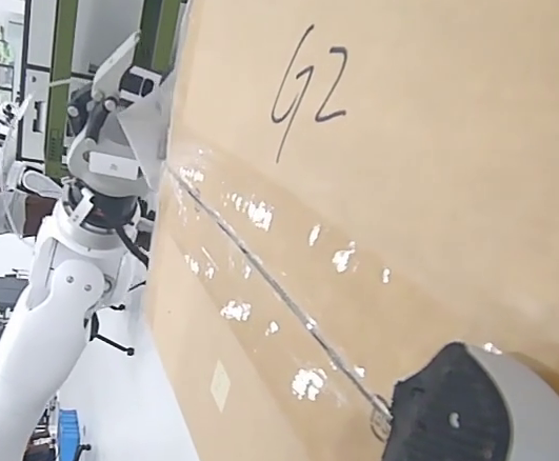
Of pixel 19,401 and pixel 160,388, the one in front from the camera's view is pixel 19,401.
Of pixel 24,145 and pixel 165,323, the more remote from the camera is pixel 24,145.
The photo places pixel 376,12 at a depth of 15.4 cm.
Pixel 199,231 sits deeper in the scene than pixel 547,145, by 16.2 cm.
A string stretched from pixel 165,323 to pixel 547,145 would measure 25.4 cm.
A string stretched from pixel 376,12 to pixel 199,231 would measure 14.3 cm.
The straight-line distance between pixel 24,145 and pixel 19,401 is 178.8 cm.
